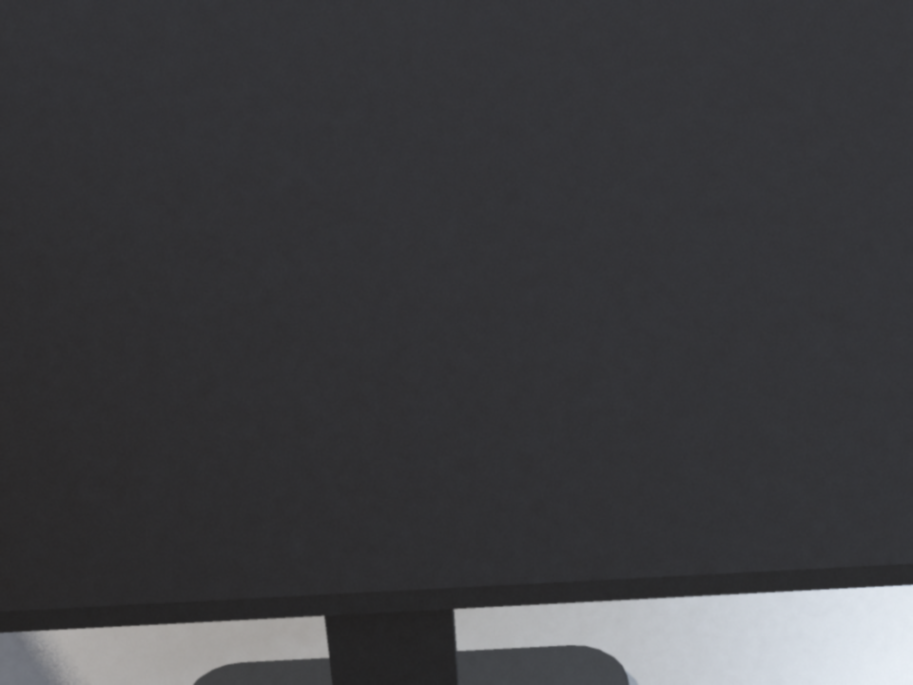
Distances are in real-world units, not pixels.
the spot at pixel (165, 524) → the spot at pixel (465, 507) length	0.12 m
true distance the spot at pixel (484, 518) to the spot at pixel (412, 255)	0.12 m
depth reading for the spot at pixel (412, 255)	0.46 m
